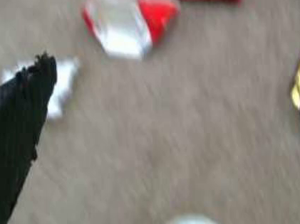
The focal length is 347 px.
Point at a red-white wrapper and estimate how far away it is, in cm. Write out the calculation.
Position in the image: (127, 21)
Opposite edges: (85, 22), (166, 29)
Apparent size = √((166 - 85)² + (29 - 22)²) = 81 px
True size ≈ 13.0 cm
Distance = focal length × true size / apparent size = 347 × 13.0 / 81 = 55.7 cm
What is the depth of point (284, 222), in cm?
38.1
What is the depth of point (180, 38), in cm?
55.1
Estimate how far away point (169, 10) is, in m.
0.547
